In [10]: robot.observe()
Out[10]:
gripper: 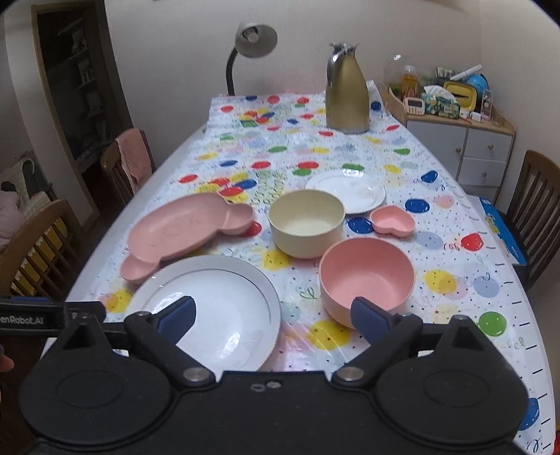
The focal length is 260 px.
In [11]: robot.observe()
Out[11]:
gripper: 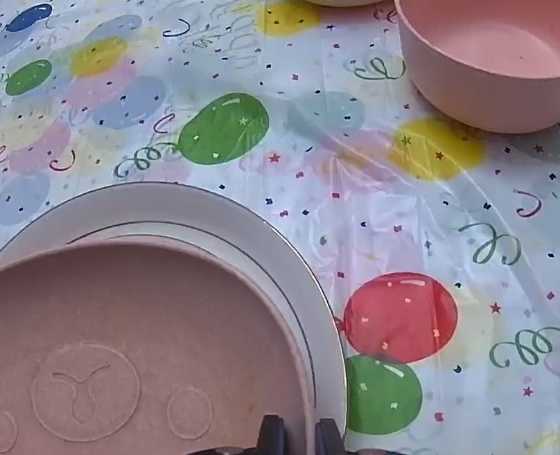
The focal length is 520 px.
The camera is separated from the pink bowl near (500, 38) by 27 cm.
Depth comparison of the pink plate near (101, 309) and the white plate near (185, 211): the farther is the white plate.
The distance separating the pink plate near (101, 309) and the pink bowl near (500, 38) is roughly 26 cm.
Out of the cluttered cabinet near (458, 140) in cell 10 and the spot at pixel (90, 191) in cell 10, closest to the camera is the cluttered cabinet near (458, 140) in cell 10.
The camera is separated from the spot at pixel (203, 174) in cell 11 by 27 cm.
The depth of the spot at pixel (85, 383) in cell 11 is 18 cm.
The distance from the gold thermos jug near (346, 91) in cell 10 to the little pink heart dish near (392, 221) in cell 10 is 46 cm.
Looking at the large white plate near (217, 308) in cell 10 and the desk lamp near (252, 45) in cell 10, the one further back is the desk lamp.
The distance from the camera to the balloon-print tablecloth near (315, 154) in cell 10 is 63 cm.
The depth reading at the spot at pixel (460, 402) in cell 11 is 19 cm.
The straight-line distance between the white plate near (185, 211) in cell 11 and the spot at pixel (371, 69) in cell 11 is 14 cm.
